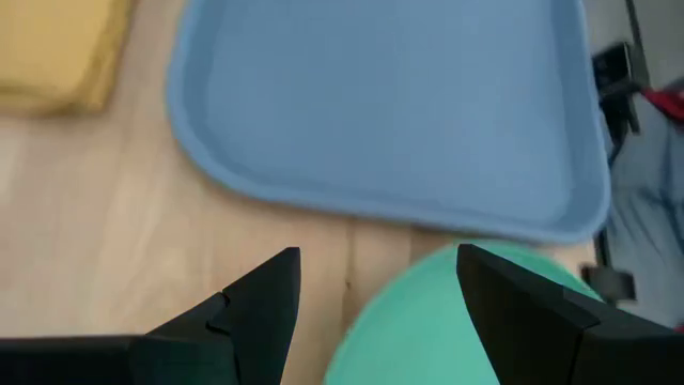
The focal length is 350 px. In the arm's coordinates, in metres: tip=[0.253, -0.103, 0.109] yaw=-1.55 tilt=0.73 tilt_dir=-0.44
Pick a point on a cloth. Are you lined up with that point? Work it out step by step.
Cloth: pixel (62, 35)
Going straight down, the gripper lands at: (293, 278)
Offset right in the picture ≈ -0.139 m
Offset up in the picture ≈ 0.127 m
Picture right, in the arm's axes = (cos(yaw), sin(yaw)) = (cos(-1.55), sin(-1.55)) = (0.021, -1.000)
Picture up, in the arm's axes = (-sin(yaw), cos(yaw)) = (1.000, 0.021)
Move = offset right · picture right + offset up · picture up = -0.139 · (0.021, -1.000) + 0.127 · (1.000, 0.021) = (0.124, 0.142) m
Goal = tip + move = (0.253, -0.103) + (0.124, 0.142) = (0.377, 0.039) m
Length of the move = √(0.124² + 0.142²) = 0.189 m
Lined up (within 0.02 m)? 0.189 ≥ 0.02, so no
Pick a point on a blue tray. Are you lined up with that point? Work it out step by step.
Blue tray: pixel (402, 110)
Going straight down, the gripper lands at: (293, 278)
Offset right in the picture ≈ 0.077 m
Offset up in the picture ≈ 0.126 m
Picture right, in the arm's axes = (cos(yaw), sin(yaw)) = (cos(-1.55), sin(-1.55)) = (0.021, -1.000)
Picture up, in the arm's axes = (-sin(yaw), cos(yaw)) = (1.000, 0.021)
Move = offset right · picture right + offset up · picture up = 0.077 · (0.021, -1.000) + 0.126 · (1.000, 0.021) = (0.128, -0.074) m
Goal = tip + move = (0.253, -0.103) + (0.128, -0.074) = (0.381, -0.177) m
Length of the move = √(0.128² + (-0.074)²) = 0.148 m
Lined up (within 0.02 m)? 0.148 ≥ 0.02, so no
